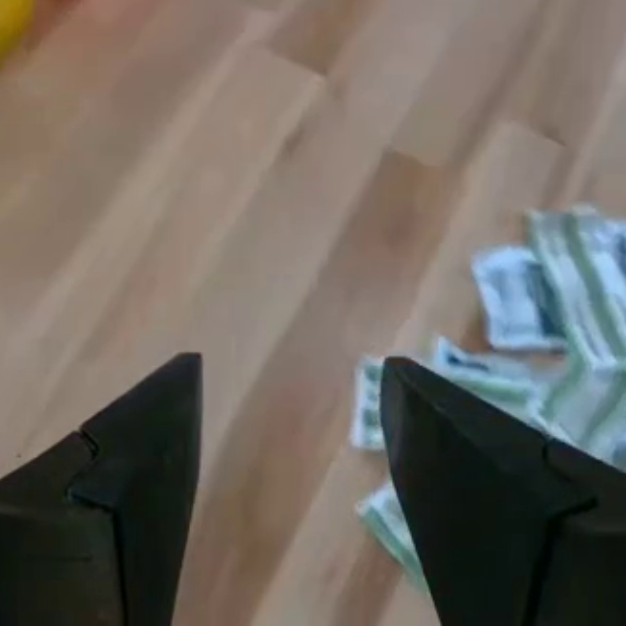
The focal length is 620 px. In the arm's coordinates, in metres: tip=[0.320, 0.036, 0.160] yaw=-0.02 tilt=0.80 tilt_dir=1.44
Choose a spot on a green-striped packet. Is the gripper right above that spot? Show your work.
Green-striped packet: pixel (573, 236)
Going straight down, the gripper lands at: (224, 499)
Offset right in the picture ≈ 0.165 m
Offset up in the picture ≈ 0.118 m
Picture right, in the arm's axes = (cos(yaw), sin(yaw)) = (cos(-0.02), sin(-0.02)) = (1.000, -0.020)
Picture up, in the arm's axes = (-sin(yaw), cos(yaw)) = (0.020, 1.000)
Move = offset right × picture right + offset up × picture up = 0.165 × (1.000, -0.020) + 0.118 × (0.020, 1.000) = (0.167, 0.115) m
Target = tip + move = (0.320, 0.036) + (0.167, 0.115) = (0.487, 0.151) m
Length of the move = √(0.167² + 0.115²) = 0.203 m
Lined up (within 0.02 m)? 0.203 ≥ 0.02, so no
